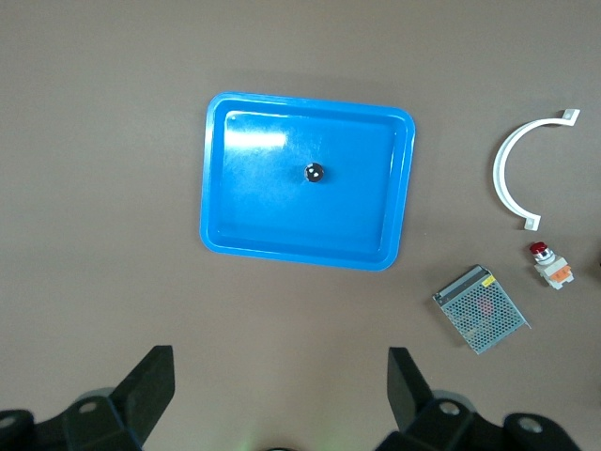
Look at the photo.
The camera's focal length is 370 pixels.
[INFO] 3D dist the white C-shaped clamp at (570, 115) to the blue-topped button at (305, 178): 42.5 centimetres
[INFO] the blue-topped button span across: 33.5 centimetres
